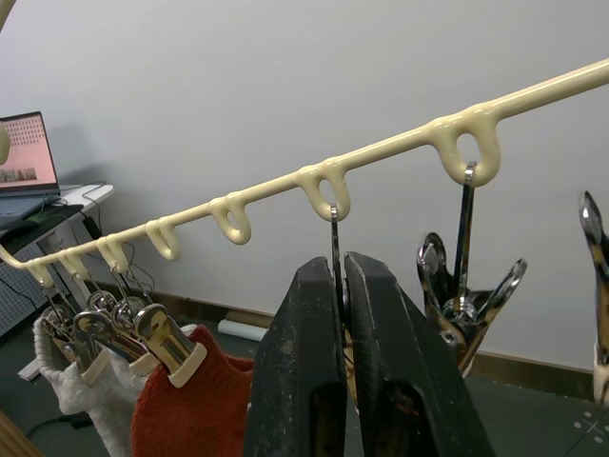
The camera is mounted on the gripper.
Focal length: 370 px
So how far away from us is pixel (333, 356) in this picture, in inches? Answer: 2.5 inches
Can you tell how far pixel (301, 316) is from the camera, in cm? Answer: 7.1 centimeters
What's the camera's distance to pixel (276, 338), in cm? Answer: 7.0 centimeters
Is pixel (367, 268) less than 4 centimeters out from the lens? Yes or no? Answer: no
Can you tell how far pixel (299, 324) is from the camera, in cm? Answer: 6.9 centimeters
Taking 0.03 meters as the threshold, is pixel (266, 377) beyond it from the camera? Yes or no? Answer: yes
